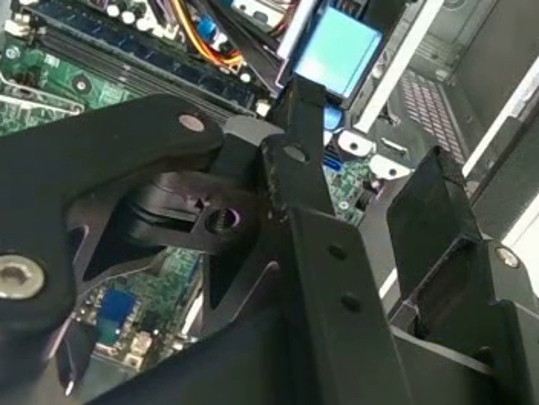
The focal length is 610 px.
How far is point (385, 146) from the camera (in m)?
0.240
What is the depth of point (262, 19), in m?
0.312
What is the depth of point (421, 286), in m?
0.132
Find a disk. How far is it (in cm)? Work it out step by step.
Pixel: (337, 46)
Opposite edges: (311, 39), (366, 68)
Size in the image = sqrt((366 - 311)**2 + (68 - 39)**2) = 62 px
Real size ~ 2.2 cm
Depth = focal length * real size / size in the image = 610 * 2.2 / 62 = 21.6 cm
